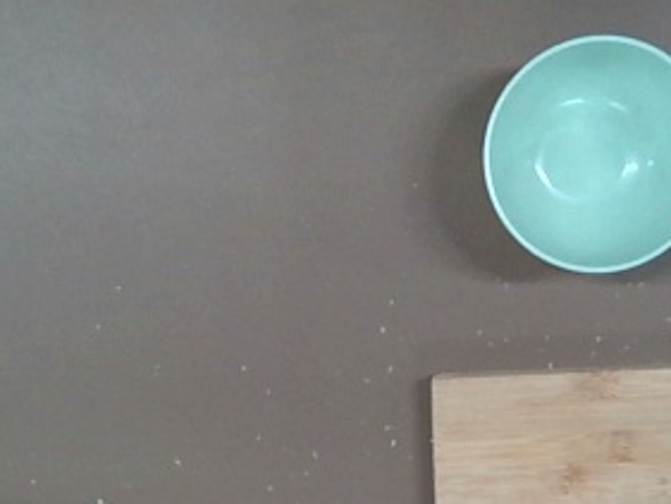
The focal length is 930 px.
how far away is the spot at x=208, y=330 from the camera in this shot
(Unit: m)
0.551
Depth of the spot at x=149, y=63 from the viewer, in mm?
547
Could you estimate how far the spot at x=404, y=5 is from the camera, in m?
0.534
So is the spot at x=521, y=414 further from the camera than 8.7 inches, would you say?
Yes
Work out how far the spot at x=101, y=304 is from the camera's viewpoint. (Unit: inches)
21.9
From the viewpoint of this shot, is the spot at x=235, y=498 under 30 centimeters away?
No
